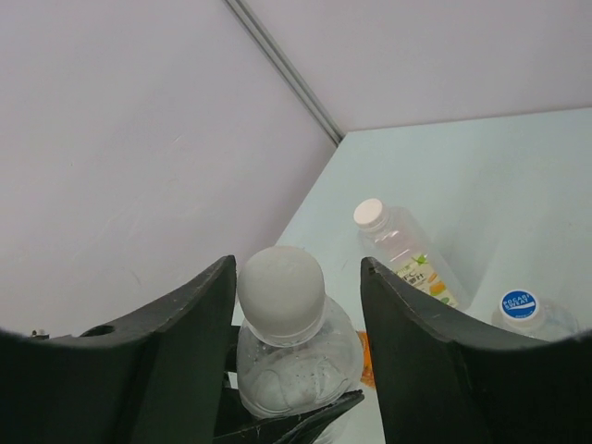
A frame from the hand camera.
The yellow label at (418, 273) is fixed. To meet it, should the largest bottle at (301, 358) go farther from the camera or closer to the camera? Reply with one of those two words.
Farther
Which way, left or right, should the white cap at (280, 286) be dragged across the image to reach the yellow label at (418, 273)?
Right
Would the small slim bottle at (393, 238) remain out of reach after the fingertips travel 20 cm straight toward it? Reply YES or NO.
YES
To get the yellow label at (418, 273) over to the largest bottle at (301, 358), would it have to go right or left in the image?
Left
If the white cap at (280, 286) is the reference, is the largest bottle at (301, 358) farther from the camera or closer?
Farther
